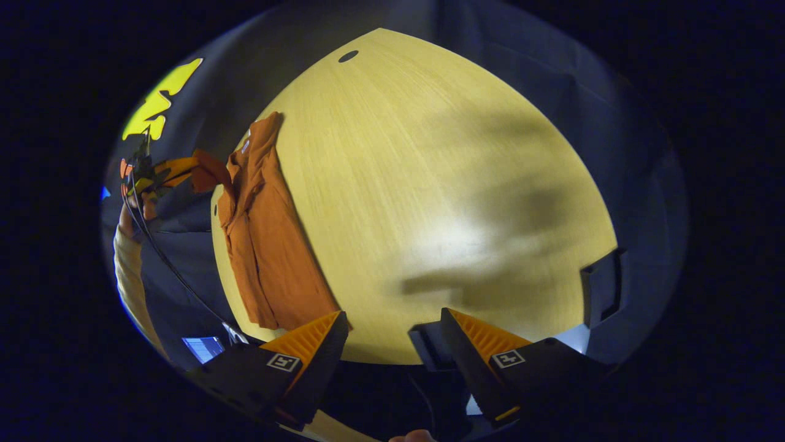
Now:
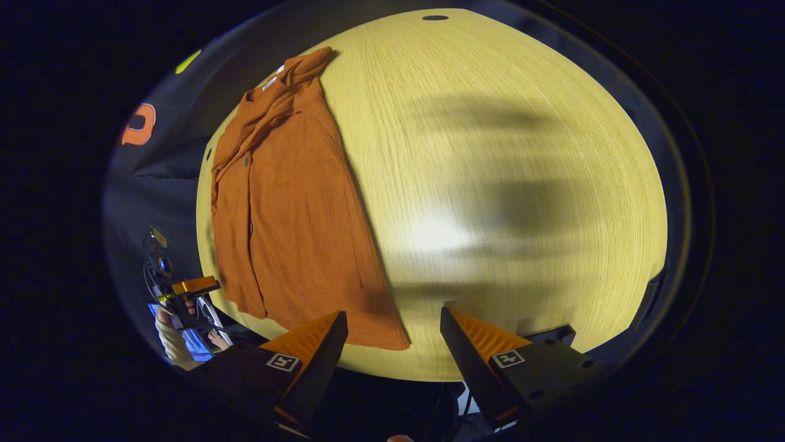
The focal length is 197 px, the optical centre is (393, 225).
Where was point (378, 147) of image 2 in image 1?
[311, 205]
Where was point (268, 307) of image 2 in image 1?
[278, 319]
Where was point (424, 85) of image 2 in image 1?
[329, 150]
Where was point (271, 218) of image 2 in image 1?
[268, 258]
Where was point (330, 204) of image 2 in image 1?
[295, 246]
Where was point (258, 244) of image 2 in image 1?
[264, 276]
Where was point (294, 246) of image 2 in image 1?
[283, 274]
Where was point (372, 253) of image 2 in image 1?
[318, 272]
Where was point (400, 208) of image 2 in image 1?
[327, 243]
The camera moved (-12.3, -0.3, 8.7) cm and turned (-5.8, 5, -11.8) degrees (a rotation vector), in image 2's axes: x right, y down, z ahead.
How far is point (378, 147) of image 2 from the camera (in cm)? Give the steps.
Match in image 1: (311, 205)
Lens distortion: too large to triangulate
Estimated depth ≈ 17.9 cm
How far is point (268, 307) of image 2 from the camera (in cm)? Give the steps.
Match in image 1: (278, 319)
Lens distortion: too large to triangulate
Estimated depth ≈ 23.7 cm
